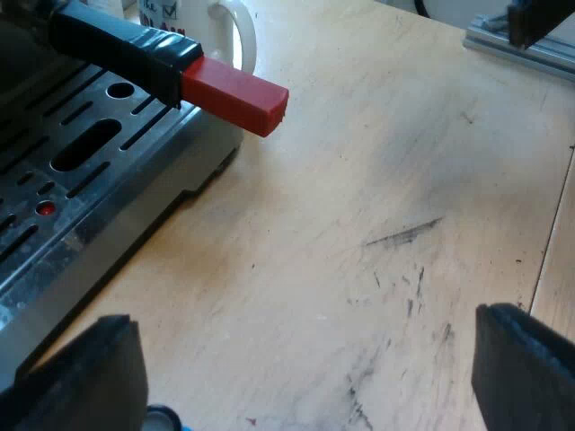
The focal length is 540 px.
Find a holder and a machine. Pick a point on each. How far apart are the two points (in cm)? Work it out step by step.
Holder: pixel (233, 93), depth ≈ 24.2 cm
Machine: pixel (81, 189), depth ≈ 32.6 cm
Offset across the image ≈ 10.6 cm
Depth offset = 32.6 − 24.2 = 8.4 cm
Distance = √(offset across the image² + depth offset²) = √(10.6² + 8.4²) = 13.5 cm
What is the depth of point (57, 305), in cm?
29.7
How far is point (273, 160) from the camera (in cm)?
43.8
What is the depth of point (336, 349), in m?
0.33
